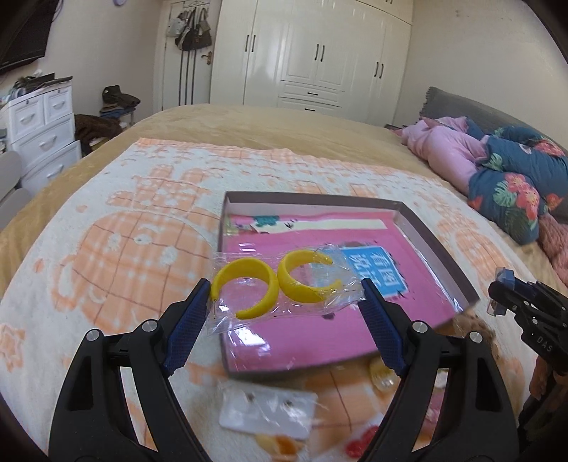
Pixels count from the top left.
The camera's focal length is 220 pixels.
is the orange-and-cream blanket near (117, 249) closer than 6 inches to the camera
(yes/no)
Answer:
No
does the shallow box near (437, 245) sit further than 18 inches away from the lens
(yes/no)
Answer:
No
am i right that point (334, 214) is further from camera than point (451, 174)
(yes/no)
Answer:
No
